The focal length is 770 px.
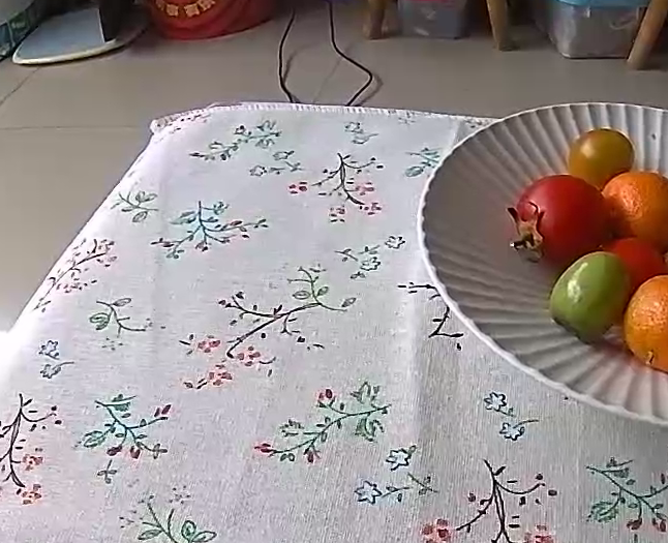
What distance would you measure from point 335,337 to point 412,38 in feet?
3.352

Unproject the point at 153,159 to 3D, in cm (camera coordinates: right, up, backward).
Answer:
(-10.4, 6.6, -43.5)

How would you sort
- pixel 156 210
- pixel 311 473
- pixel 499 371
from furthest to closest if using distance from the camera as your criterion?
1. pixel 156 210
2. pixel 499 371
3. pixel 311 473

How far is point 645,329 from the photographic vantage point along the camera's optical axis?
9.85 inches

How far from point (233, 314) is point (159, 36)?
3.749 feet

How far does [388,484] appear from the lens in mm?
260

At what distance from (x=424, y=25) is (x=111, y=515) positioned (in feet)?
3.638

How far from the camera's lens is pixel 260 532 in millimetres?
250

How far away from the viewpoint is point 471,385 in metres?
0.291

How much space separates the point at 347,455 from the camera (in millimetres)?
271

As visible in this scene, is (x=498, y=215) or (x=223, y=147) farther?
(x=223, y=147)

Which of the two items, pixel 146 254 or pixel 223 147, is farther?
pixel 223 147

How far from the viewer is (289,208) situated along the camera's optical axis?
384 millimetres

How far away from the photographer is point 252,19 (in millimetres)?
1309

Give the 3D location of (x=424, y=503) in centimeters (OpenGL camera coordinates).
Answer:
(3.1, -7.9, -25.3)

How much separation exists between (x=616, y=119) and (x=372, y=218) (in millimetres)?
131

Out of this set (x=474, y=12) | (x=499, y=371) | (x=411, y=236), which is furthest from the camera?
(x=474, y=12)

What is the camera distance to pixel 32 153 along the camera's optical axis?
1103 millimetres

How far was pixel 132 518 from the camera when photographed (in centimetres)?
25.7

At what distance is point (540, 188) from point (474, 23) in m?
1.017

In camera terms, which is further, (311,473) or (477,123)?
(477,123)

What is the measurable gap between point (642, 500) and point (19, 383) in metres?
0.256

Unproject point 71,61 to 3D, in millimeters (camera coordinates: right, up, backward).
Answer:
(-478, 395, -1323)
